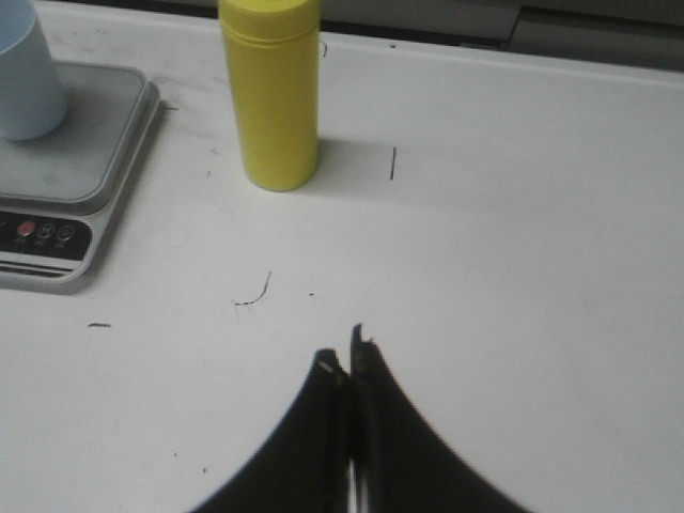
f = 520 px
Input: Are the camera and pixel (616, 470) less than 20cm apart? Write 1 for yes and 0 for no.
Output: 0
Input: distance from camera to pixel (482, 138)? Reply in plain English.
Output: The camera sees pixel (482, 138) at a depth of 48cm.
Input: Report the depth value at pixel (502, 470). Reply in plain English.
Output: In camera coordinates, pixel (502, 470) has a depth of 33cm.
Input: What distance is pixel (267, 387) from the camera at? Reply in plain English.
Output: In this image, the depth of pixel (267, 387) is roughly 35cm.
